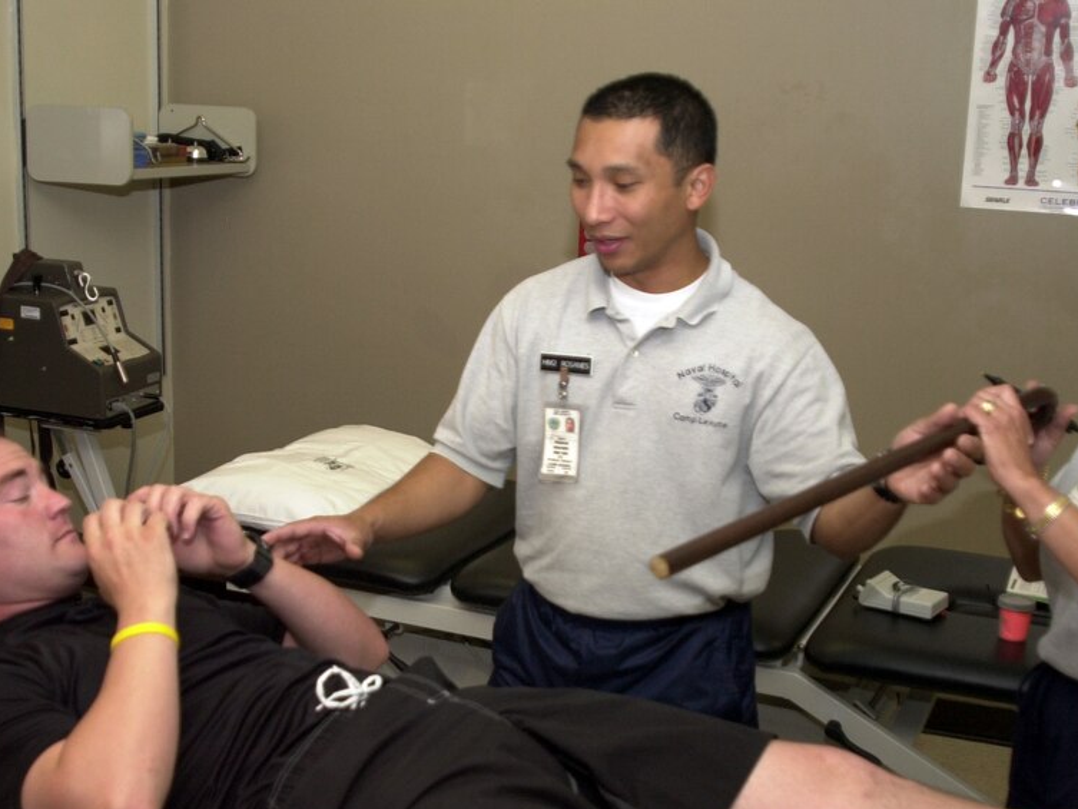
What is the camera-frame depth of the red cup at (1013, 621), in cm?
244.3
